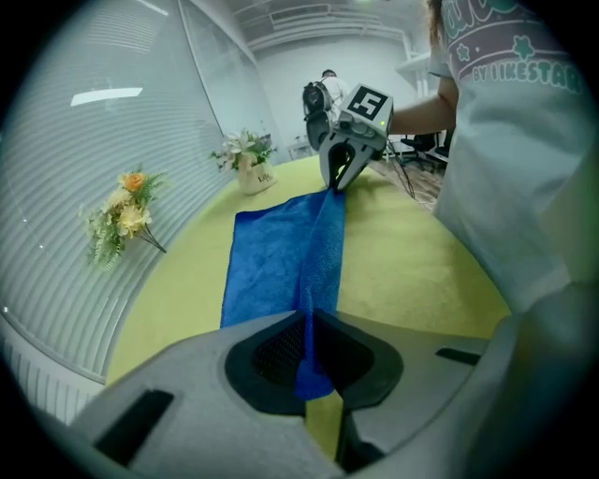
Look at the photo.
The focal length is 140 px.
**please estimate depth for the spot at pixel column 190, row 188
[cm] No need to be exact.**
I'd say 44 centimetres.

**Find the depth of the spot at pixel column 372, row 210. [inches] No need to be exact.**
Somewhere near 8 inches.

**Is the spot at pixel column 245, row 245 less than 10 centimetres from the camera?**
no

